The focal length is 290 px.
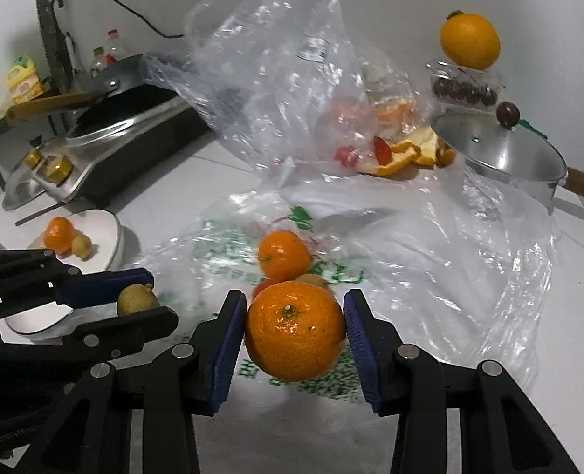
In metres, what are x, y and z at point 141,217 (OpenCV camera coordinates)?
(-0.183, -0.022, 0.316)

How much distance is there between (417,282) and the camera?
184 millimetres

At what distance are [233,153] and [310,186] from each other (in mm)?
224

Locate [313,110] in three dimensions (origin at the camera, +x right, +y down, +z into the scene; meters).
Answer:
(0.023, -0.136, 0.286)

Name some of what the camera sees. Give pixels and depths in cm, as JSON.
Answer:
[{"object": "mandarin", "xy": [295, 330], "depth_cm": 10.2}]

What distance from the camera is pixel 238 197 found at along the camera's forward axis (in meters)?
0.264

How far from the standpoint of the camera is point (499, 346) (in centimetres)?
11.0

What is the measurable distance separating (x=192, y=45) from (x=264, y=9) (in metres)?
0.089

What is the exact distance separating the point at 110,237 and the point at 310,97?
0.865 ft

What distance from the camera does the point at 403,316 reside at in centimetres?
18.3

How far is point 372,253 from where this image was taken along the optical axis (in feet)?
0.675

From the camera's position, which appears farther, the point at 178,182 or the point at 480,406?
the point at 178,182

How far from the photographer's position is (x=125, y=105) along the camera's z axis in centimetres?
38.0

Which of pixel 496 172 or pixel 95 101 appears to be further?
pixel 95 101

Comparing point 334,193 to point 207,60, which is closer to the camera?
point 334,193

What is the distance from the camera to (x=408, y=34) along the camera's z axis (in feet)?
1.300

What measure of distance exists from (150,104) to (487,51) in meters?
0.507

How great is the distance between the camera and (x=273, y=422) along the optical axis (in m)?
0.148
